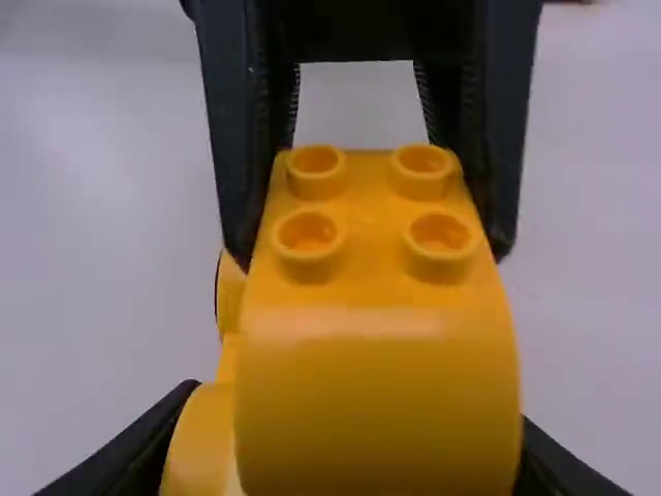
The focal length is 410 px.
Q: Length of the straight line joining pixel (16,379) and pixel (508,447) (m)? Round it. Just the number.
A: 0.12
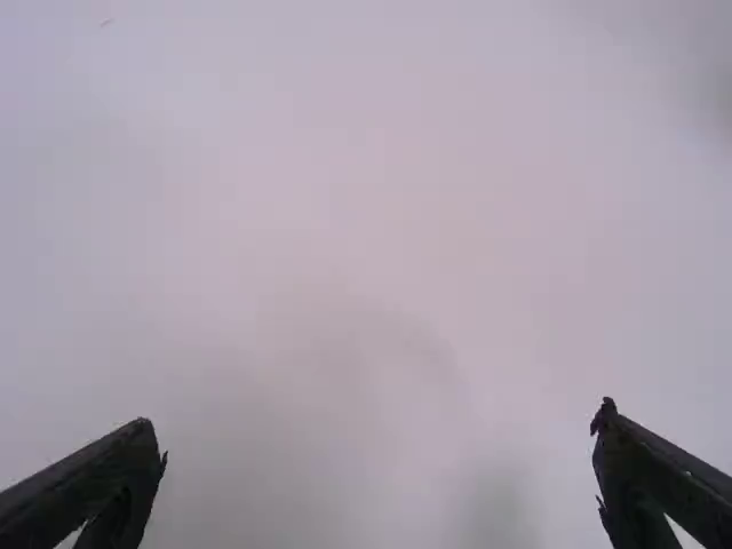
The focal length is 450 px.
Q: Length of the straight line joining pixel (181,66) and pixel (395,498) (m)? Round it. Just the number.
A: 0.18
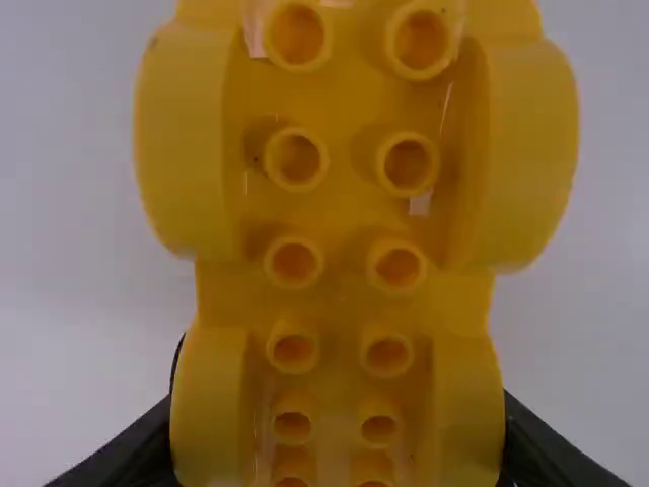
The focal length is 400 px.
Q: Length of the straight line joining pixel (312,271) and pixel (117,53) (m)? Round it. Just the number.
A: 0.10
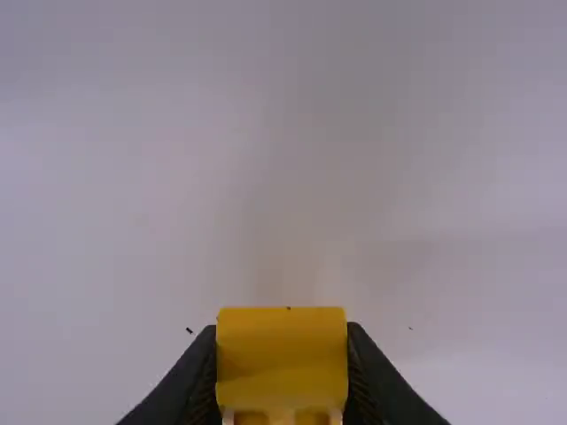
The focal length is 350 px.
Q: Length of the straight line joining pixel (471,145) and pixel (13,320) (m)? Round it. Just the number.
A: 0.20
